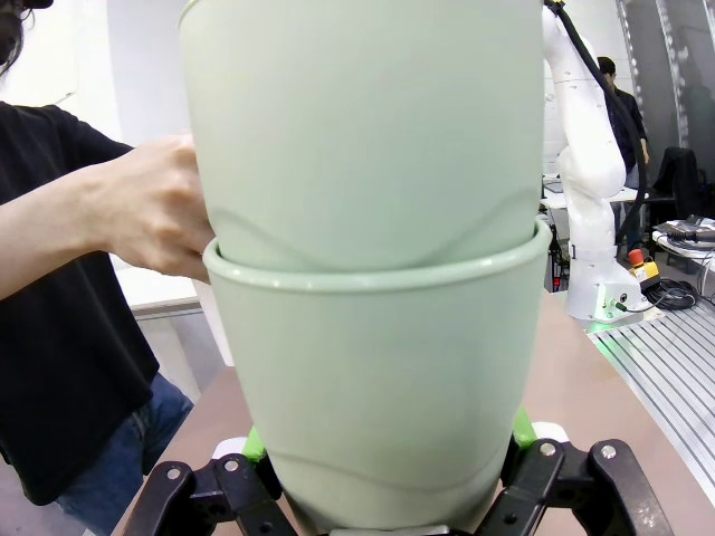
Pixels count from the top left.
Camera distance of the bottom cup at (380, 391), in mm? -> 71
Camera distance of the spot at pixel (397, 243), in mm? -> 62
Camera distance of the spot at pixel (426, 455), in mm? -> 78
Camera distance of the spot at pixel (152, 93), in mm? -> 1883
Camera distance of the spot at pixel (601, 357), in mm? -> 488
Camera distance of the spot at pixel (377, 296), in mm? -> 63
